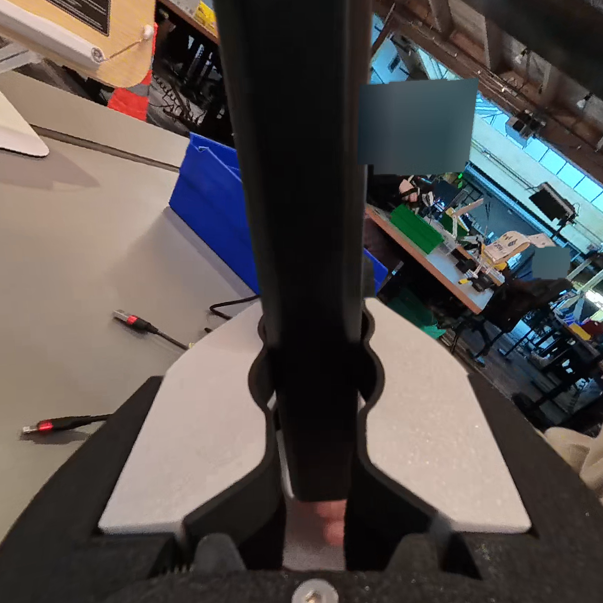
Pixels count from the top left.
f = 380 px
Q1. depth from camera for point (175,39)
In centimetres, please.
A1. About 469.7 centimetres

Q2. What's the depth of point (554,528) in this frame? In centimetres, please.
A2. About 5.6 centimetres

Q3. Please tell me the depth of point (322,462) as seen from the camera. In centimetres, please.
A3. About 11.2 centimetres

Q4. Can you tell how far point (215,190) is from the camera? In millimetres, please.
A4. About 517 millimetres

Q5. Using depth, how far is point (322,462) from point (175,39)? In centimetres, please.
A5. About 561.0 centimetres

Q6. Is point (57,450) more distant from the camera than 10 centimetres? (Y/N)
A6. Y

